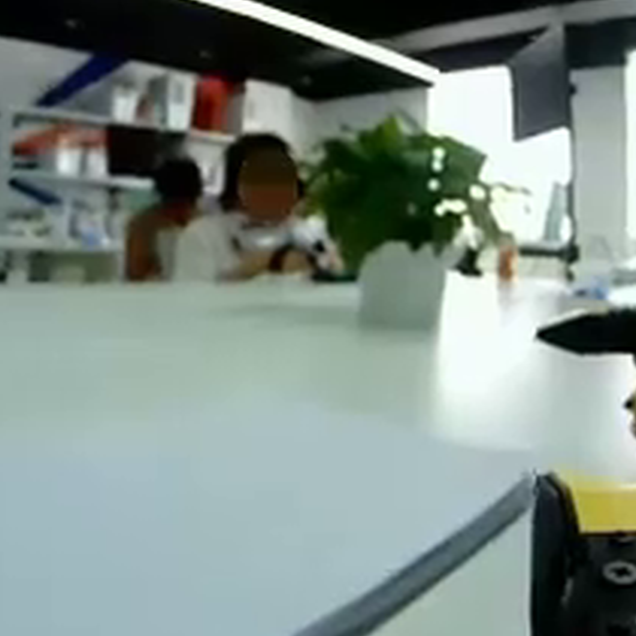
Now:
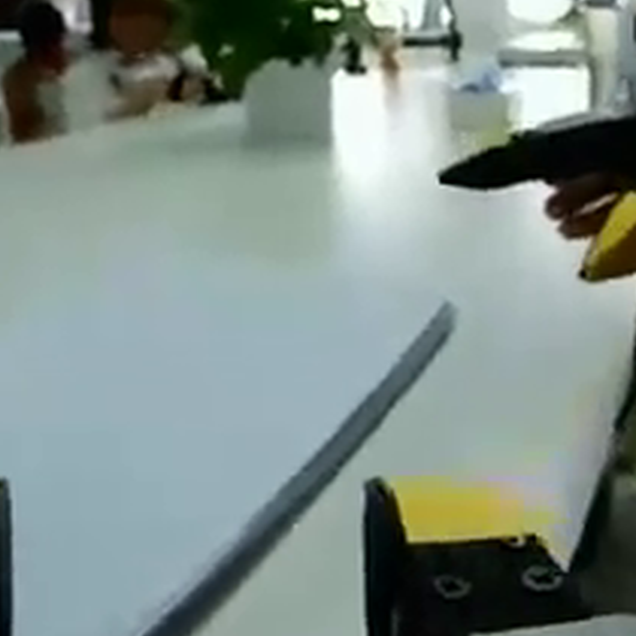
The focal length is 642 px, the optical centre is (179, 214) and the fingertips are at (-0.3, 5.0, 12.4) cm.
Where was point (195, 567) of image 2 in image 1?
out of view
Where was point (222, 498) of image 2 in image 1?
[265, 616]
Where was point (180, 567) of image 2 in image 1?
out of view
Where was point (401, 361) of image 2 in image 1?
[476, 521]
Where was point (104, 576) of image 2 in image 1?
out of view
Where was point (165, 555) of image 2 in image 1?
out of view
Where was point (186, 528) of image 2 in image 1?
out of view
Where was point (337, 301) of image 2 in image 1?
[420, 459]
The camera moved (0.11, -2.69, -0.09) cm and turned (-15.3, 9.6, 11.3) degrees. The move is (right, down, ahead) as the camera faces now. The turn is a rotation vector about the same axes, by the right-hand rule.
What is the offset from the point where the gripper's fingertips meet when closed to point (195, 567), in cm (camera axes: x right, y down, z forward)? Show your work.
Same point in image 1: out of view, so can't triangulate
Depth ≈ 18.0 cm
Right of the camera ≈ 0.5 cm
Down from the camera ≈ 11.1 cm
From the fingertips = (right, down, depth) − fingertips = (0.5, 11.1, 18.0) − (-0.3, 5.0, 12.4) = (0.8, 6.1, 5.6) cm
Between the fingers? no
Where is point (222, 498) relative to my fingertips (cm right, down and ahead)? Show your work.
Same point in image 1: (265, 616)
Lens distortion: too large to triangulate
Depth ≈ 21.3 cm
Right of the camera ≈ 1.5 cm
Down from the camera ≈ 10.1 cm
From the fingertips = (right, down, depth) − fingertips = (1.5, 10.1, 21.3) − (-0.3, 5.0, 12.4) = (1.8, 5.1, 8.9) cm
Between the fingers? no
